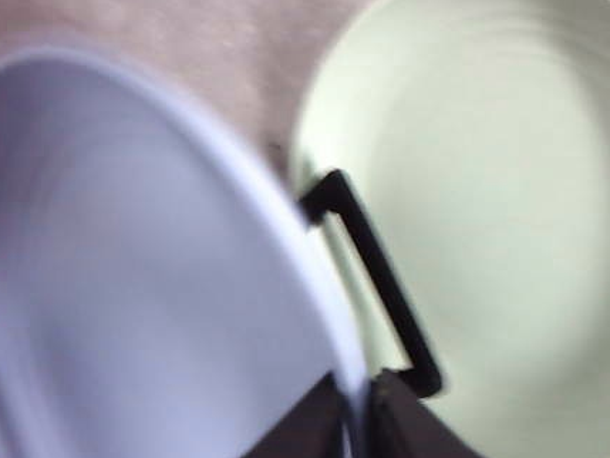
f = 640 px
[request] Compare the depth of the blue plate seen at (122, 286) and pixel (371, 278); which is closer to the camera?
[reply] The blue plate seen at (122, 286)
[request] Compute the norm of the vector from the blue plate seen at (122, 286) to pixel (387, 98). I need it in centimetres.
[reply] 15 cm
[request] Can you measure pixel (499, 293) to pixel (371, 278) in centimetres?
[reply] 5 cm
[request] Please determine whether pixel (34, 218) is closer to the camera than the rack prong seen at (377, 286). (yes/no)
[reply] Yes
